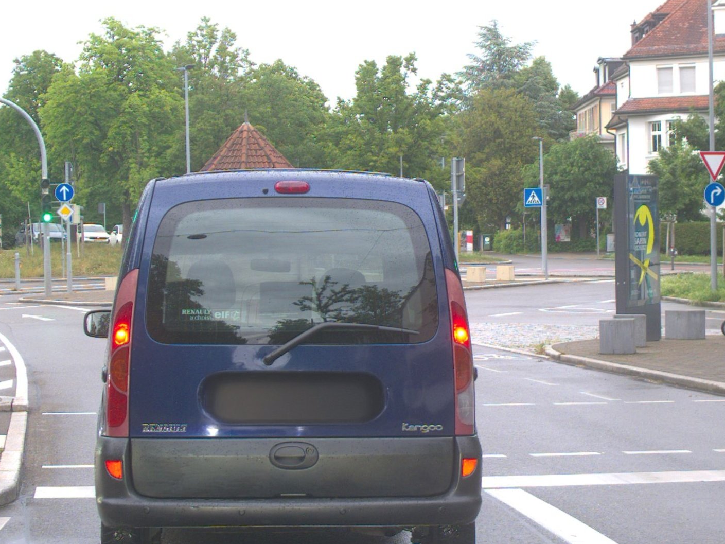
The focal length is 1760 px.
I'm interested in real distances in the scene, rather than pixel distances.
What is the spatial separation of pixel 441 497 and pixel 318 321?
855 millimetres

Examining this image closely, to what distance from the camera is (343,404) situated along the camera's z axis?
7.04 metres

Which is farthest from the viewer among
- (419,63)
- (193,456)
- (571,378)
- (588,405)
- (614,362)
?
(419,63)

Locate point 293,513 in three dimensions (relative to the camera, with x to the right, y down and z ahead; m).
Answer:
(-0.27, 0.95, 6.98)

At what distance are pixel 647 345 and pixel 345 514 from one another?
16343 mm

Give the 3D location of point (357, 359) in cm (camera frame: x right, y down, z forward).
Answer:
(-2, 35, 708)

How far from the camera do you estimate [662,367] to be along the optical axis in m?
20.7

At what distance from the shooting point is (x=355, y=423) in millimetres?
7040

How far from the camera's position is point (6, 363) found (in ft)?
79.3

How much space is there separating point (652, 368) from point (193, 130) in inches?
2365

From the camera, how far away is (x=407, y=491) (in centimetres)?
707

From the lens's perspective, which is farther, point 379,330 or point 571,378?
point 571,378

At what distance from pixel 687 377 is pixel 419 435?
41.9 feet

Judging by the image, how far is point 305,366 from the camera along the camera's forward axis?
23.1 ft

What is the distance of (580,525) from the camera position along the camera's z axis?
9.74m

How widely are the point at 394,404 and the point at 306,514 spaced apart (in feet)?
1.84

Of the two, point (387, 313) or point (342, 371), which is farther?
point (387, 313)

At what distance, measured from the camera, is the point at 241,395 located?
6.95m

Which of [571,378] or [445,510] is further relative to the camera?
[571,378]

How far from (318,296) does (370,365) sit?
0.35 meters

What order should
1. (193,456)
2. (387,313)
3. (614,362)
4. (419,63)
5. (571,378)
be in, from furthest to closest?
(419,63), (614,362), (571,378), (387,313), (193,456)

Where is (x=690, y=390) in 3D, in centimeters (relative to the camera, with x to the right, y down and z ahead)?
(348, 125, 1878)

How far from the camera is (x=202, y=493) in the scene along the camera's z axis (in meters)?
6.97
